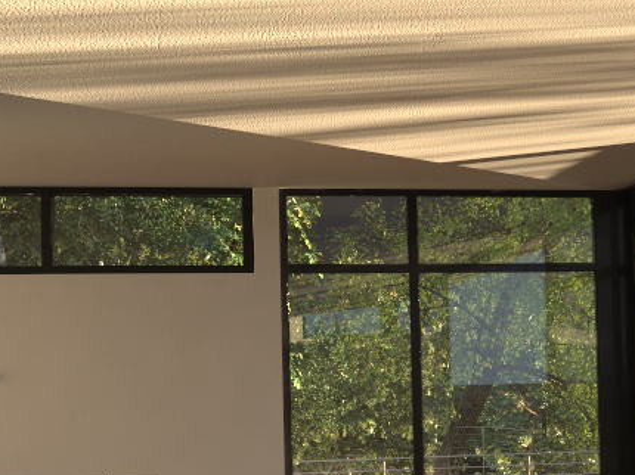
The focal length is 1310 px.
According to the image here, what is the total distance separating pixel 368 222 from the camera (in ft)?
25.7

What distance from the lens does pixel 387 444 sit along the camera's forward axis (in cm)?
770

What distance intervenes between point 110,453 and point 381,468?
1565 millimetres

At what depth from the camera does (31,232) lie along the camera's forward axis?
763 cm

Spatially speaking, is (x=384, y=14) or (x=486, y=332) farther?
(x=486, y=332)

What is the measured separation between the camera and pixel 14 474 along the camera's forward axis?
24.2 feet

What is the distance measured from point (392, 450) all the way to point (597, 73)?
161 inches

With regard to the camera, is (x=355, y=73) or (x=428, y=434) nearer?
(x=355, y=73)

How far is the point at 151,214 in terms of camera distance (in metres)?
7.71

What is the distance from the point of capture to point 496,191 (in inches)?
313

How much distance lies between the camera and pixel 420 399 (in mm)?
7748

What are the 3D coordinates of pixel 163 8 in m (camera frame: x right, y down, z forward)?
(-0.30, -0.45, 2.65)

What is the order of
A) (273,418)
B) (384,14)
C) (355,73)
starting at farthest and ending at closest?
(273,418), (355,73), (384,14)

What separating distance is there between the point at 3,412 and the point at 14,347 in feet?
1.19

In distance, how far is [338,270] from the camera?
25.6 ft

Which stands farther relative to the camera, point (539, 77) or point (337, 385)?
point (337, 385)

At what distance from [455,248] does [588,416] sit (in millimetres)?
1320

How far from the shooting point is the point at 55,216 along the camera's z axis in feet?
25.1

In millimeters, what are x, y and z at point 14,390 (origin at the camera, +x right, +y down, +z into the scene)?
(-1674, 855, 7434)

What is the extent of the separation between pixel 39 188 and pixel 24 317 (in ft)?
2.45

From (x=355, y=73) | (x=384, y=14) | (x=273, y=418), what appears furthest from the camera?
(x=273, y=418)

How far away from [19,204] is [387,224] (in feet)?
6.89

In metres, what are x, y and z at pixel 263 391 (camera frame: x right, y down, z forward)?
(-0.31, 0.89, 7.56)
